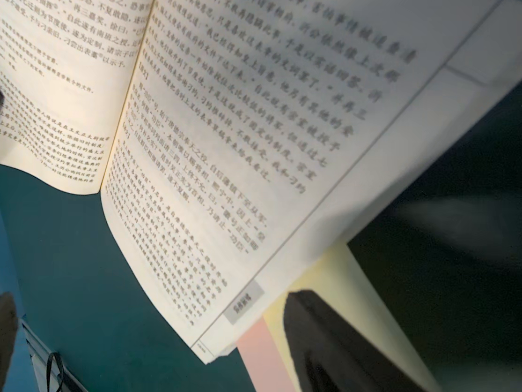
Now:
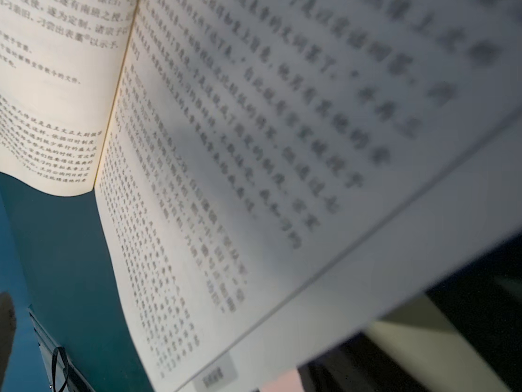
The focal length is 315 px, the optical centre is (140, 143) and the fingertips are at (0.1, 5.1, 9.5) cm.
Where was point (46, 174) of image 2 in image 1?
[59, 171]
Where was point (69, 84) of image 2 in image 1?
[84, 92]
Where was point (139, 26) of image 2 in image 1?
[147, 53]
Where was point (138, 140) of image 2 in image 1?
[150, 143]
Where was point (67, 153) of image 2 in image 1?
[79, 153]
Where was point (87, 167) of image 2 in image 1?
[95, 169]
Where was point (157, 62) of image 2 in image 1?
[168, 81]
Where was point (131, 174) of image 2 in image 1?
[143, 172]
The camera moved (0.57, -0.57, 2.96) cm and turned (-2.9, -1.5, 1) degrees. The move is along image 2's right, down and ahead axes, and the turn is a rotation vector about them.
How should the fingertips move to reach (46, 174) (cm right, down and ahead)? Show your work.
Same point in image 1: (59, 171)
Lens distortion: small
Corrected for the turn = (59, 171) rotated by (2.9, 1.5, -1) degrees = (68, 156)
Shift in x = 68 − 46 = 22 px
Pixels from centre = 68 − 140 = -72 px
Depth = (focal length × move right − pixels from centre × move ahead) / shift = (315 × 0.57 − (-72) × 2.96) / 22 = (179.55 − (-213.12)) / 22 = 392.67 / 22 = 17.8 cm
Right of the camera ≈ -5.4 cm
Down from the camera ≈ 1.6 cm
Offset = (right, down, depth) − fingertips = (-5.4, 1.6, 17.8) − (0.1, 5.1, 9.5) = (-5.5, -3.5, 8.3) cm
Between the fingers? no
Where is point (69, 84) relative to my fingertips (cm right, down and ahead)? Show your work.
Same point in image 1: (84, 92)
Lens distortion: small
Corrected for the turn = (84, 92) rotated by (2.9, 1.5, -1) degrees = (91, 77)
Shift in x = 91 − 69 = 22 px
Pixels from centre = 91 − 140 = -49 px
Depth = (focal length × move right − pixels from centre × move ahead) / shift = (315 × 0.57 − (-49) × 2.96) / 22 = (179.55 − (-145.04)) / 22 = 324.59 / 22 = 14.8 cm
Right of the camera ≈ -3.3 cm
Down from the camera ≈ -2.6 cm
Offset = (right, down, depth) − fingertips = (-3.3, -2.6, 14.8) − (0.1, 5.1, 9.5) = (-3.4, -7.7, 5.3) cm
Between the fingers? no
